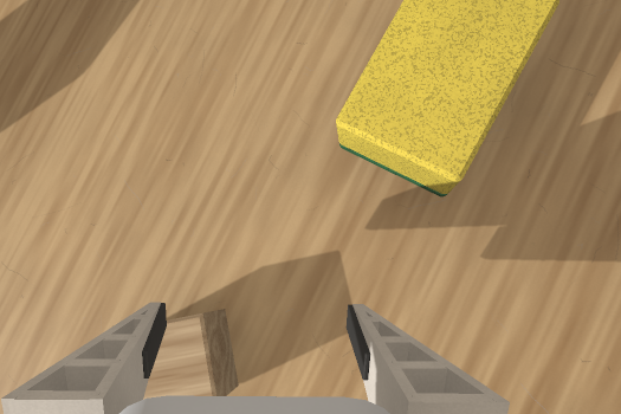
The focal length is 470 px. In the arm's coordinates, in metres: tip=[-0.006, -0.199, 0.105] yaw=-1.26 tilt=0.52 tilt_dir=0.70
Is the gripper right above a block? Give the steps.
Block: pixel (194, 358)
Spot straight below the gripper: (276, 308)
Offset right in the picture ≈ -0.030 m
Offset up in the picture ≈ -0.020 m
Picture right, in the arm's axes = (cos(yaw), sin(yaw)) = (cos(-1.26), sin(-1.26)) = (0.306, -0.952)
Picture up, in the arm's axes = (-sin(yaw), cos(yaw)) = (0.952, 0.306)
Move = offset right × picture right + offset up × picture up = -0.030 × (0.306, -0.952) + (-0.020) × (0.952, 0.306) = (-0.028, 0.022) m
Goal = tip + move = (-0.006, -0.199) + (-0.028, 0.022) = (-0.034, -0.177) m
Distance to move = √((-0.028)² + 0.022²) = 0.036 m
Lined up (within 0.02 m)? 0.036 ≥ 0.02, so no
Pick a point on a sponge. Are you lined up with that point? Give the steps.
Sponge: pixel (441, 79)
Spot straight below the gripper: (276, 308)
Offset right in the picture ≈ 0.076 m
Offset up in the picture ≈ 0.097 m
Picture right, in the arm's axes = (cos(yaw), sin(yaw)) = (cos(-1.26), sin(-1.26)) = (0.306, -0.952)
Picture up, in the arm's axes = (-sin(yaw), cos(yaw)) = (0.952, 0.306)
Move = offset right × picture right + offset up × picture up = 0.076 × (0.306, -0.952) + 0.097 × (0.952, 0.306) = (0.116, -0.043) m
Goal = tip + move = (-0.006, -0.199) + (0.116, -0.043) = (0.110, -0.242) m
Distance to move = √(0.116² + (-0.043)²) = 0.124 m
Lined up (within 0.02 m)? 0.124 ≥ 0.02, so no
